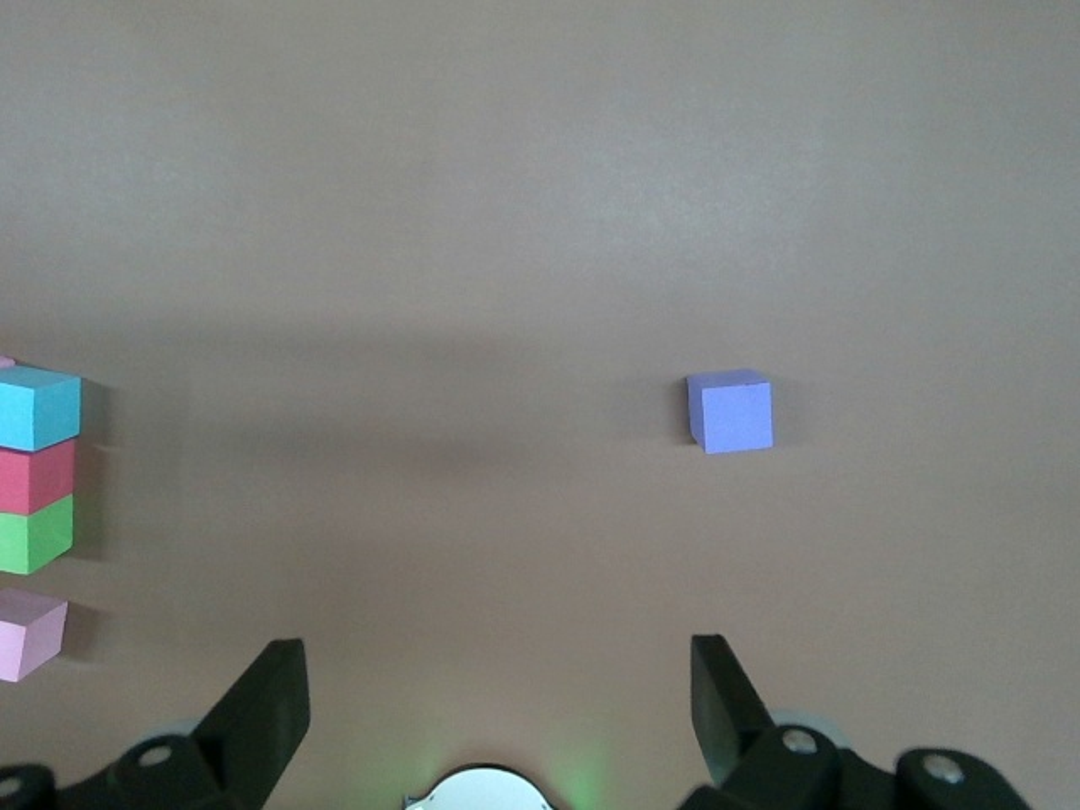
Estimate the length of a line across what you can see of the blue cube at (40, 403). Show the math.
Actual size ≈ 7.4 cm
Edges: (40, 370), (40, 448)
Size in pixels = 448 - 370 = 78 px
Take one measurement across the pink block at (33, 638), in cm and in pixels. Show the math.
Actual size ≈ 7.3 cm
Edges: (33, 594), (33, 669)
Size in pixels = 669 - 594 = 75 px
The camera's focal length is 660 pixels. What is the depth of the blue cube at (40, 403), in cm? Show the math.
Depth = focal length × actual size / size in pixels = 660 × 7.4 / 78 = 62.6 cm
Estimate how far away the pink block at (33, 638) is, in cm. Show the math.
Depth = focal length × actual size / size in pixels = 660 × 7.3 / 75 = 64.2 cm
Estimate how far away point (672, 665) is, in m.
0.690
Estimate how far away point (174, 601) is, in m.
0.682
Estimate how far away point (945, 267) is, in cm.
59.3
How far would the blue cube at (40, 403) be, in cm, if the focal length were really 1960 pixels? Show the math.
Depth = focal length × actual size / size in pixels = 1960 × 7.4 / 78 = 185.9 cm
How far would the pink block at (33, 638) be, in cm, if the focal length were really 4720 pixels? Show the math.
Depth = focal length × actual size / size in pixels = 4720 × 7.3 / 75 = 459.4 cm
